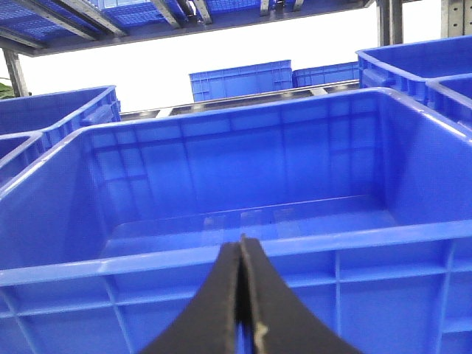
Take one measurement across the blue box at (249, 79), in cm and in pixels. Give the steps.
Real size ~ 42.7 cm
Opposite edges: (192, 88), (291, 74)
Size in pixels = sqrt((291 - 192)**2 + (88 - 74)**2) = 100 px
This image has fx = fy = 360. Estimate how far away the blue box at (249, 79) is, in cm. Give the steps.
Depth = focal length * real size / size in pixels = 360 * 42.7 / 100 = 153.7 cm
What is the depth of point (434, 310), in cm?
23.0
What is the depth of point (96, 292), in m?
0.224
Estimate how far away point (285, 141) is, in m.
0.510
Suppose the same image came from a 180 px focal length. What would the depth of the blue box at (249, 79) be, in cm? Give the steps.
Depth = focal length * real size / size in pixels = 180 * 42.7 / 100 = 76.9 cm
